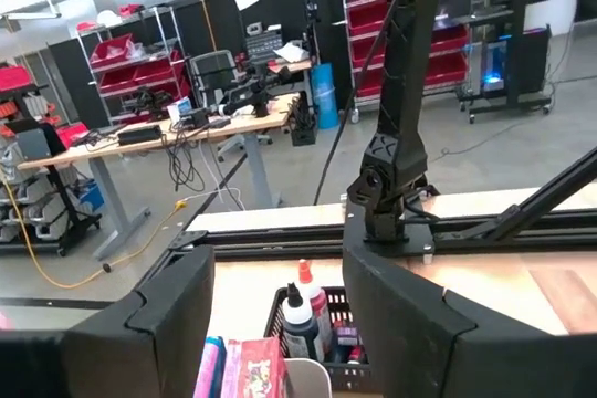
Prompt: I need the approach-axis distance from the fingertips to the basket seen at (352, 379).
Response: about 6.5 inches

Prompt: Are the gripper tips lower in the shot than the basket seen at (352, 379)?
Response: no

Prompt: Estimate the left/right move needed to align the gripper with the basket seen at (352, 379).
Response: right by 3.5 inches

